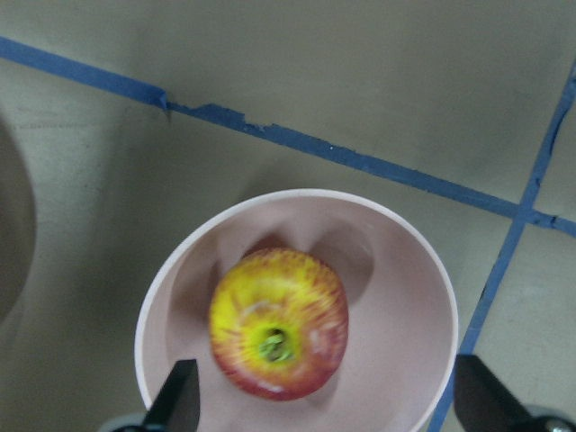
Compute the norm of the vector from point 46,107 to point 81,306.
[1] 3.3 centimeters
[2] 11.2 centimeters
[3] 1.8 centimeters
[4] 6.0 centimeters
2
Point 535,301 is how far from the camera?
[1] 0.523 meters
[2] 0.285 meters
2
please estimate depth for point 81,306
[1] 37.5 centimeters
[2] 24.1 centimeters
2
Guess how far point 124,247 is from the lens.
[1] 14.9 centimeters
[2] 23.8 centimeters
2
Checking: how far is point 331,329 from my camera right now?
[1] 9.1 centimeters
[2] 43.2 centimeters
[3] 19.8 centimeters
3
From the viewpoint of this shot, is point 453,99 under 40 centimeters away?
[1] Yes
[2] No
1
